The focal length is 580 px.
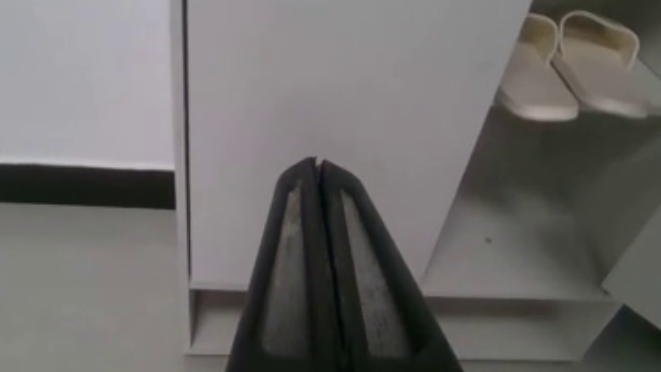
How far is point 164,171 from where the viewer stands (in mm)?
777

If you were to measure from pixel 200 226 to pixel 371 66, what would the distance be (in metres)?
0.203

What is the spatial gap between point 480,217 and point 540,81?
22.0 centimetres

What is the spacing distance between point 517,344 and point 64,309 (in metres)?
0.567

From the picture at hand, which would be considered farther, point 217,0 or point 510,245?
point 510,245

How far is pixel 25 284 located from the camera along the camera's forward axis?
2.262ft

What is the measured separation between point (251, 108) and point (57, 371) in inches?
16.37

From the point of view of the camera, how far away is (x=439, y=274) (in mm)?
648

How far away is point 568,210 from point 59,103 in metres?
0.658

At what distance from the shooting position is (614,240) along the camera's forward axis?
2.207ft

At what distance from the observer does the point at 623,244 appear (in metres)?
0.657

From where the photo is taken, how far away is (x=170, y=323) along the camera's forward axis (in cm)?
68.3

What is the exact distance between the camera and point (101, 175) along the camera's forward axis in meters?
0.765

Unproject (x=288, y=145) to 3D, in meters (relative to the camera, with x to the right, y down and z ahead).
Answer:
(-0.035, -0.032, 0.452)

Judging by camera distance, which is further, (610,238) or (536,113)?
(610,238)

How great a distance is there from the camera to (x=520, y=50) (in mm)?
588

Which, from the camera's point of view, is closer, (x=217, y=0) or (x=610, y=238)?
(x=217, y=0)

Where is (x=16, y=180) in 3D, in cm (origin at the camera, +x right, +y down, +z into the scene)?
(-43.4, -0.8, 75.1)

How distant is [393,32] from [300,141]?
108 mm

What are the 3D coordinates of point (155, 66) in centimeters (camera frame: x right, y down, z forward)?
(-21.2, -14.5, 68.0)

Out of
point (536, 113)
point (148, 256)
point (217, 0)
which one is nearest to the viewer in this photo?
point (217, 0)

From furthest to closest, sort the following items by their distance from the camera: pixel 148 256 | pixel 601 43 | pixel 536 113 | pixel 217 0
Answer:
pixel 148 256
pixel 601 43
pixel 536 113
pixel 217 0

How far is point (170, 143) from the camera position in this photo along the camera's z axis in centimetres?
75.5
